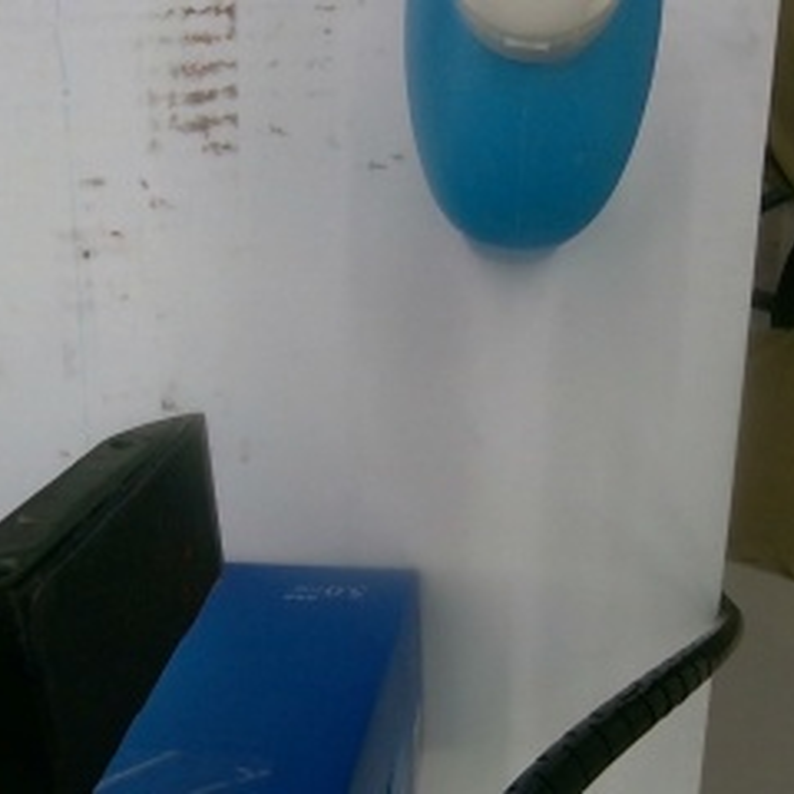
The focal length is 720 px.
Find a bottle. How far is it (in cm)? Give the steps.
Position in the image: (530, 127)
Endpoints: (415, 125), (640, 125)
Span in the image = 640 - 415 = 225 px
Physical span ~ 4.8 cm
Depth = focal length * physical span / span in the image = 720 * 4.8 / 225 = 15.4 cm
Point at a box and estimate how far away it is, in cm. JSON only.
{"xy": [269, 679], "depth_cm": 24.6}
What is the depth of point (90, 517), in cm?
7.2
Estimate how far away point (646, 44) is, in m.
0.146
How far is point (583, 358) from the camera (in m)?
0.317
